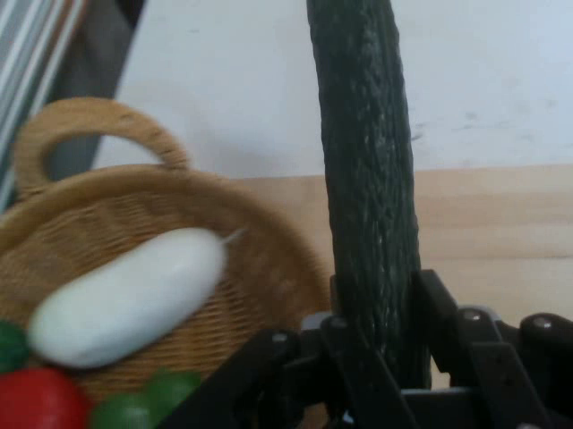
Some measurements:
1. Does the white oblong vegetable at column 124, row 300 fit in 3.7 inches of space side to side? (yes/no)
Yes.
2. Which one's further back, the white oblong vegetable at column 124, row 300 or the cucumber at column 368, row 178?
white oblong vegetable
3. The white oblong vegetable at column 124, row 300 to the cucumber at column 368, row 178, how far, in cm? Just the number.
20.6
